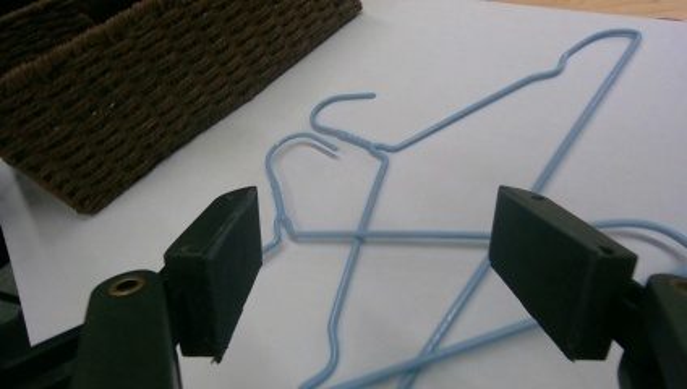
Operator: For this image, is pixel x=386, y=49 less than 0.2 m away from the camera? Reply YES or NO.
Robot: NO
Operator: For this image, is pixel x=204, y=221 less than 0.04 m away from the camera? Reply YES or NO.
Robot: NO
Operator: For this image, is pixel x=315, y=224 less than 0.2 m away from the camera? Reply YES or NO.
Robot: NO
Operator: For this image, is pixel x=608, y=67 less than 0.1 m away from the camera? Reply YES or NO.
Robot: NO
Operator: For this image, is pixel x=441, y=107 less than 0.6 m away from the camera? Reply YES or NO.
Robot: YES
